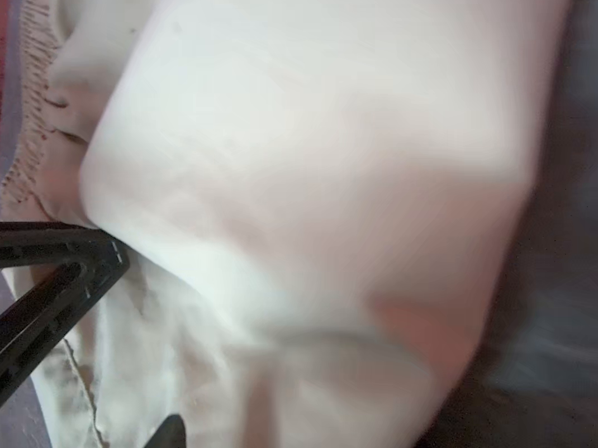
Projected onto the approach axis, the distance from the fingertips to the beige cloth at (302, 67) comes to 2.2 centimetres.
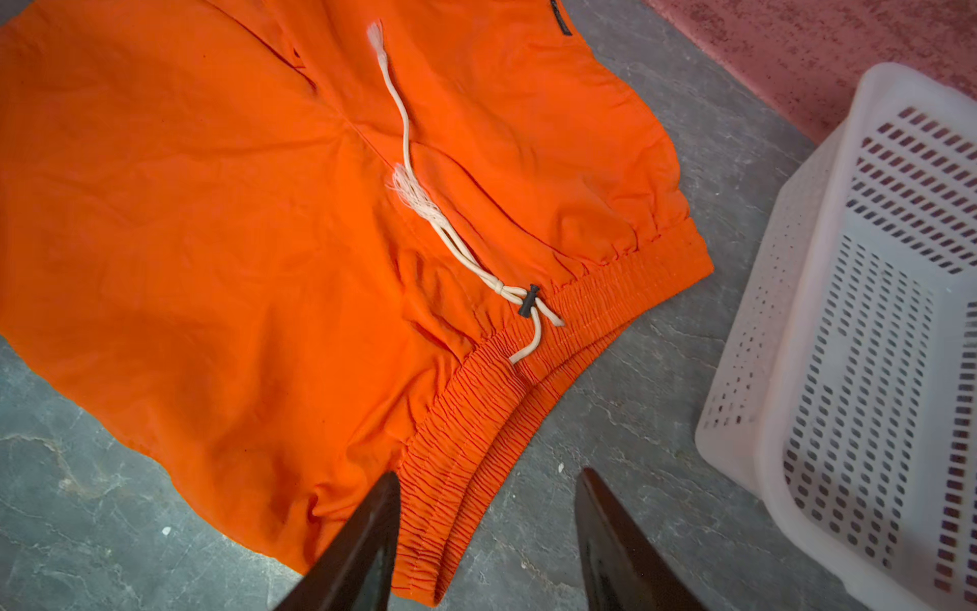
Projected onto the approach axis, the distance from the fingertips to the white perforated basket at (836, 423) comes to 14.7 centimetres.
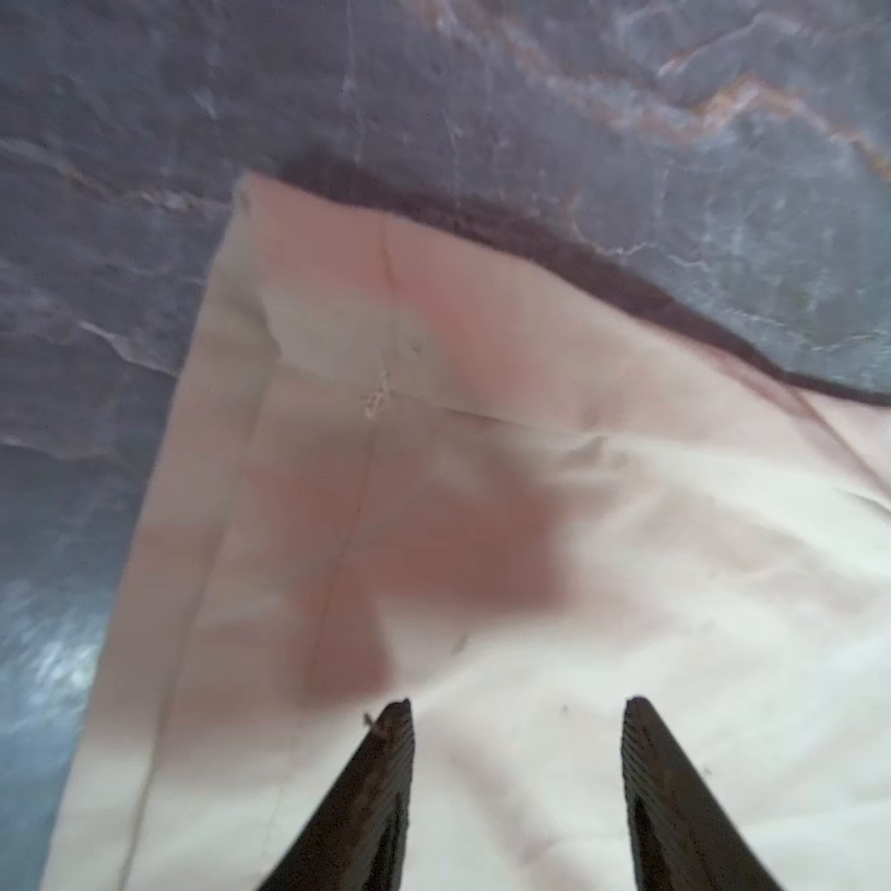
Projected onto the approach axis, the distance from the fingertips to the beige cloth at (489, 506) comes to 3.6 centimetres.
